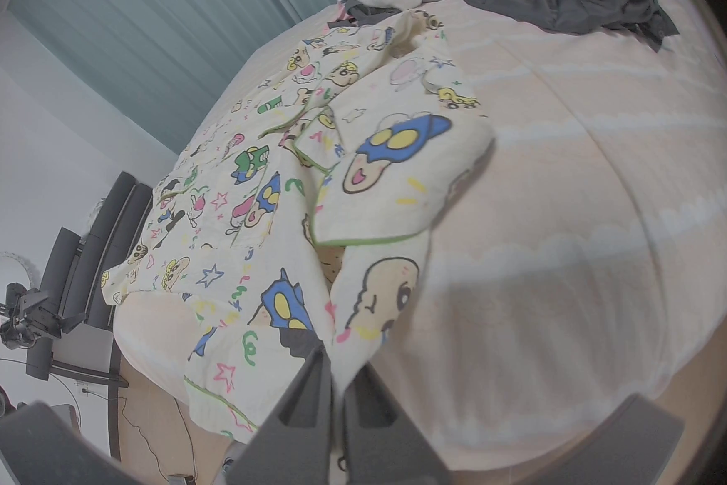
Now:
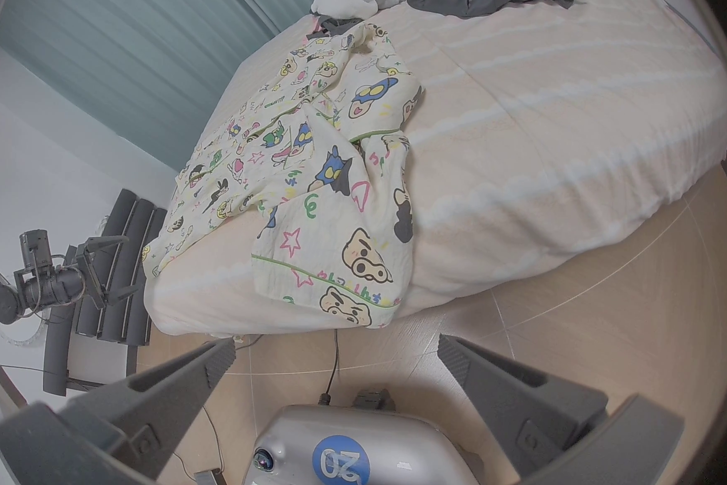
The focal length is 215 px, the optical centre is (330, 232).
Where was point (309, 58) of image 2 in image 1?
[326, 52]
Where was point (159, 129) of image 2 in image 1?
[166, 112]
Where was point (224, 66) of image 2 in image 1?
[240, 52]
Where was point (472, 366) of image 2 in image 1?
on the gripper
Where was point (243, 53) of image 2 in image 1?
[262, 41]
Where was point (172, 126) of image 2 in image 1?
[179, 110]
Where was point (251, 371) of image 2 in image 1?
hidden
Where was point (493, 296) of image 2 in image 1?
hidden
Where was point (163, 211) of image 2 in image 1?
hidden
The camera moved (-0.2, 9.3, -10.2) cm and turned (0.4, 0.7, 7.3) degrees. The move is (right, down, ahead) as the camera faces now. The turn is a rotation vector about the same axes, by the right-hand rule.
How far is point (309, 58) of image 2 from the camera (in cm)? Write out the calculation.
Same point in image 1: (326, 52)
Lens distortion: too large to triangulate
Estimated depth: about 36.8 cm
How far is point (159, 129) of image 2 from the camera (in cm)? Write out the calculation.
Same point in image 1: (166, 112)
Lens distortion: too large to triangulate
Estimated depth: about 153.8 cm
